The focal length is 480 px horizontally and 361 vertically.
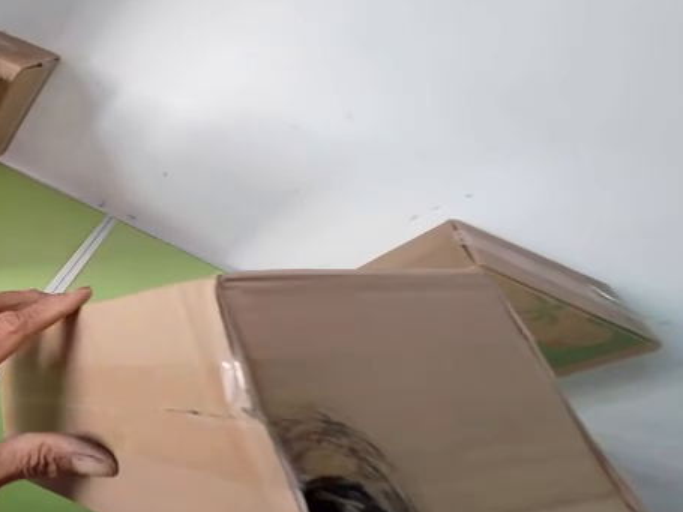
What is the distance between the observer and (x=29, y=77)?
21.05 inches

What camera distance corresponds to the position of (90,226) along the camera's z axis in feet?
2.266

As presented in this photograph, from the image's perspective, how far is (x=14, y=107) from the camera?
0.557m

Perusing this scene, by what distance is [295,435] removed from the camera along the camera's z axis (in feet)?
0.594

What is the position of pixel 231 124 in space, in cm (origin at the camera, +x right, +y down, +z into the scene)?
(-9.3, -22.0, 69.8)

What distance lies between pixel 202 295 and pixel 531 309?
59.2cm

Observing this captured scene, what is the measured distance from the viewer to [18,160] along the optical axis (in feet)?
2.311

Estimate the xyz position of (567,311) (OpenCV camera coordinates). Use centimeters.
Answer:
(18.7, 6.5, 75.2)

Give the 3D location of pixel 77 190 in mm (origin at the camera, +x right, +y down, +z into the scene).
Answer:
(-329, -123, 745)

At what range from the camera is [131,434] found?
209mm

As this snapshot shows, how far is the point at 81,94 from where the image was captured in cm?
64.7

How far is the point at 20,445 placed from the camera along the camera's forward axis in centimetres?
19.6

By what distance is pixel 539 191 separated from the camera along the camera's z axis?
808 mm
